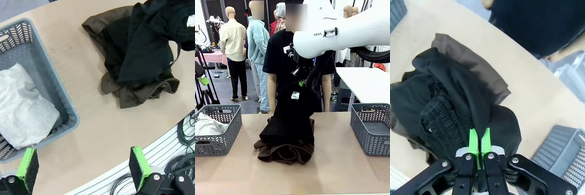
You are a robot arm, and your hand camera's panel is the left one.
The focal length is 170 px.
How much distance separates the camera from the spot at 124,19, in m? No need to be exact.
0.46 m

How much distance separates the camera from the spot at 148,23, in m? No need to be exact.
0.37 m

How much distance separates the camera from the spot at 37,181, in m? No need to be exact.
0.46 m

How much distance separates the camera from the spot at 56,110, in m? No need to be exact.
0.45 m

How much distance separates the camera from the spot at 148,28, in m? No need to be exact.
0.38 m

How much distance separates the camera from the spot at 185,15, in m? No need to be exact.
0.33 m

